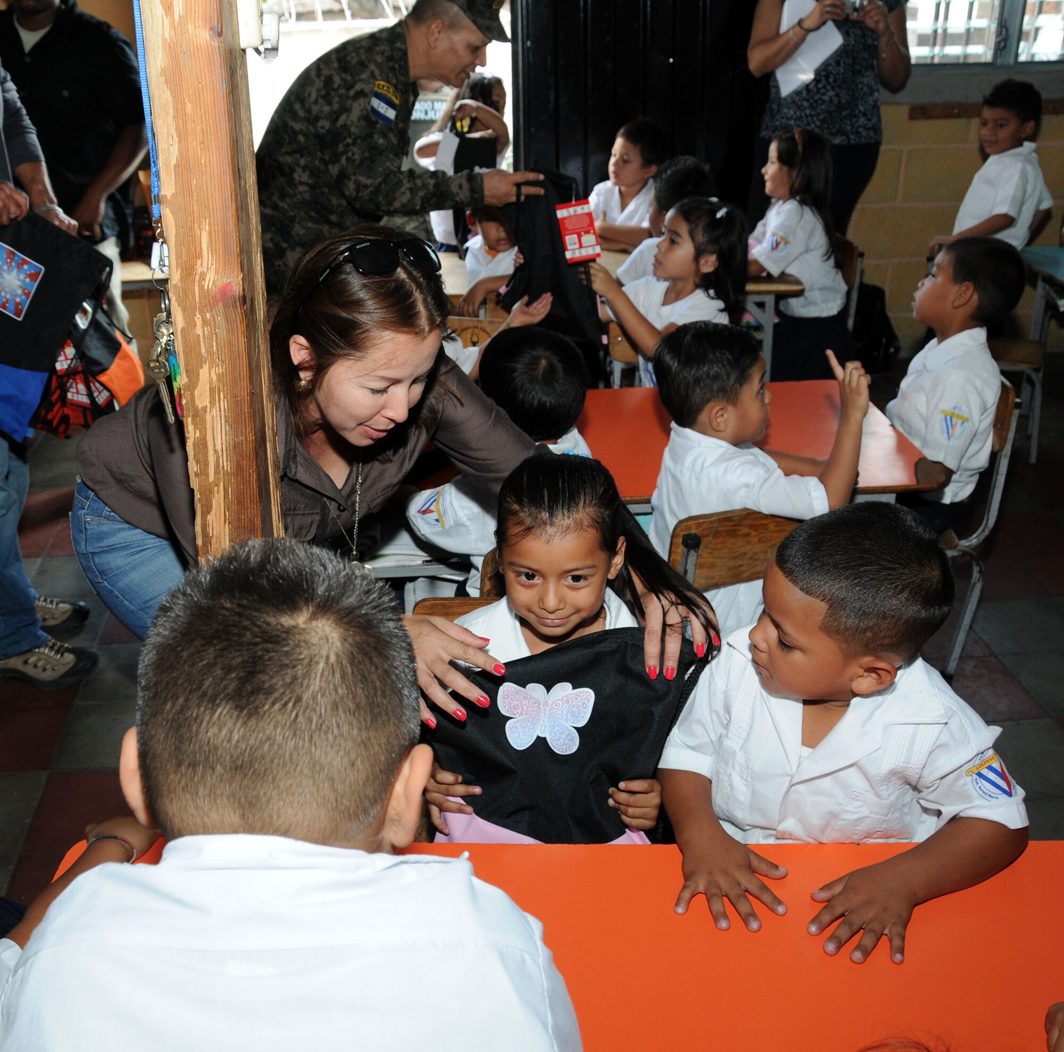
Input: Say the depth of the white school uniform shirt near (850,769). Report lengths in feet.
Output: ~5.6 feet.
Input: Say the depth of the spot at (289,574). Report lengths in feet.
Output: ~4.0 feet.
Input: Say the depth of the keys on lanyard near (161,360). Report lengths in feet.
Output: ~4.7 feet.
Input: Say the depth of the woman in brown blouse near (322,443). Report lengths in feet.
Output: ~6.5 feet.
Input: Say the depth of the sunglasses on head near (384,257). Report lengths in feet.
Output: ~5.8 feet.
Input: Say the depth of the boy with buzz cut near (839,739). Report lengths in feet.
Output: ~5.5 feet.
Input: How far do you reckon the keys on lanyard near (161,360) is from the woman in brown blouse near (322,443) in feet?
Output: ~1.8 feet.
